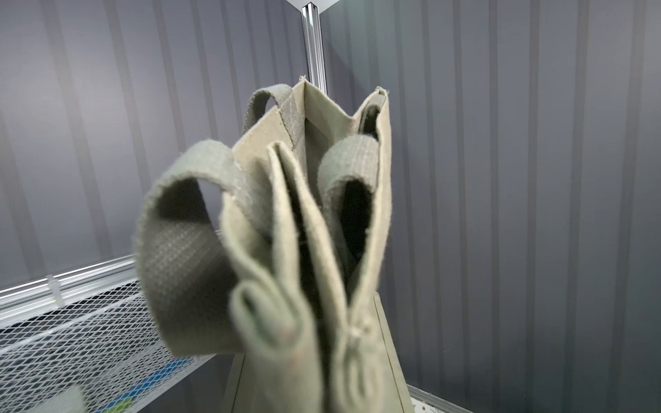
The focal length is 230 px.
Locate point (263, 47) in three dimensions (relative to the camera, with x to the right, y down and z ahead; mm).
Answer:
(-142, -316, 491)

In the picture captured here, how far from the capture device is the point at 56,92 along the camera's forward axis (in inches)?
10.02

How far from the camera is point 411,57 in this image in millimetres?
504

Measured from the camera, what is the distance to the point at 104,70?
28.6 cm

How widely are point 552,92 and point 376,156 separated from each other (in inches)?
20.18

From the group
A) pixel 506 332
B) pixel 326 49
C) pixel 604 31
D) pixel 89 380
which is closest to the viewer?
pixel 89 380

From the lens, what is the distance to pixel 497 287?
0.484 metres

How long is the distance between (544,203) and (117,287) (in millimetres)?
667

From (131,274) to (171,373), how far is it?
0.422ft

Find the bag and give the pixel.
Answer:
(307,232)

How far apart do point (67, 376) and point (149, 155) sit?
243 millimetres

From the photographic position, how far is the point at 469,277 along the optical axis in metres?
0.511

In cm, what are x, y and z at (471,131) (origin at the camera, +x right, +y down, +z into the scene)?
(28.3, -14.0, 46.5)

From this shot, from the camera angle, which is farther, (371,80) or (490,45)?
(371,80)

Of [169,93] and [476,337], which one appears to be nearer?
[169,93]

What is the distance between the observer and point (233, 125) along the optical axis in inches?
17.11

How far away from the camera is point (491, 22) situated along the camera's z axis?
1.377ft

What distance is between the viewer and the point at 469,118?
0.464 metres
